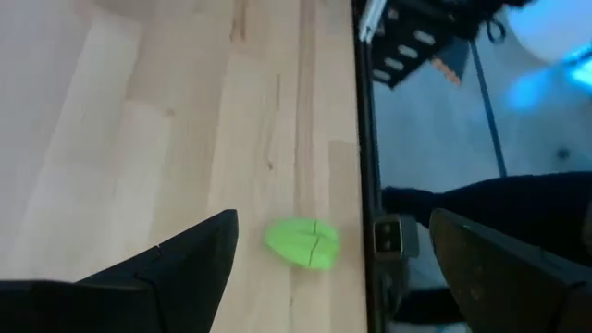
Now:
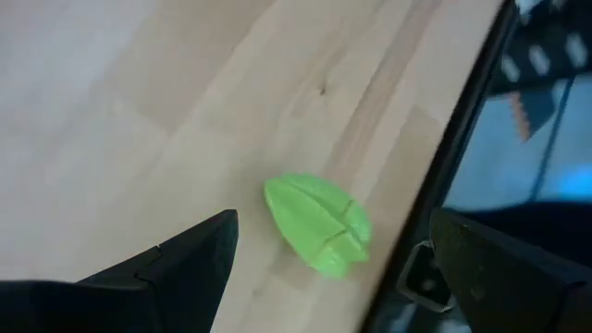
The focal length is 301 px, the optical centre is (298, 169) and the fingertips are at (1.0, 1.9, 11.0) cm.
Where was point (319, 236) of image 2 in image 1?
[308, 250]
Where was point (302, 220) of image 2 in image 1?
[293, 246]
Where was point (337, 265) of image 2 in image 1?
[326, 260]
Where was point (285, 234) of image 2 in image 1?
[290, 259]
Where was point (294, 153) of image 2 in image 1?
[272, 211]
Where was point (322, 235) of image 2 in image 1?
[309, 248]
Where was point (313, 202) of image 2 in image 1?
[296, 233]
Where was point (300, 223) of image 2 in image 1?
[292, 248]
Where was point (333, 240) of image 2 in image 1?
[315, 247]
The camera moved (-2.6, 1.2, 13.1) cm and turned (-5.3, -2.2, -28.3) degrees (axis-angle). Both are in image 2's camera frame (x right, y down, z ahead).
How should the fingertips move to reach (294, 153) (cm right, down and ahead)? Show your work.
In image 1: (272, 211)
Lens distortion: small
Without the rotation = (272, 211) rotated by (5.3, 2.2, 28.3) degrees = (273, 170)
Disparity in x = 273 - 294 = -21 px
Pixels from centre = 273 - 298 = -25 px
Depth = (focal length × move right - pixels from centre × move ahead) / disparity = (301 × (-2.6) - (-25) × 13.1) / (-21) = (-782.6 - (-327.5)) / (-21) = -455.1 / (-21) = 21.7 cm
Right of the camera = (x - centre x) × depth / focal length = (294 - 298) × 21.7 / 301 = -0.3 cm
Down from the camera = (y - centre y) × depth / focal length = (153 - 169) × 21.7 / 301 = -1.2 cm
From the fingertips = (right, down, depth) - fingertips = (-0.3, -1.2, 21.7) - (1.0, 1.9, 11.0) = (-1.3, -3.1, 10.7) cm
Between the fingers? no
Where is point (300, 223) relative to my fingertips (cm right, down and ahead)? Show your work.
In image 1: (292, 248)
Lens distortion: small
Without the rotation = (292, 248) rotated by (5.3, 2.2, 28.3) degrees = (274, 211)
Disparity in x = 274 - 300 = -26 px
Pixels from centre = 274 - 298 = -24 px
Depth = (focal length × move right - pixels from centre × move ahead) / disparity = (301 × (-2.6) - (-24) × 13.1) / (-26) = (-782.6 - (-314.4)) / (-26) = -468.2 / (-26) = 18.0 cm
Right of the camera = (x - centre x) × depth / focal length = (300 - 298) × 18.0 / 301 = 0.1 cm
Down from the camera = (y - centre y) × depth / focal length = (223 - 169) × 18.0 / 301 = 3.2 cm
From the fingertips = (right, down, depth) - fingertips = (0.1, 3.2, 18.0) - (1.0, 1.9, 11.0) = (-0.9, 1.3, 7.0) cm
Between the fingers? no
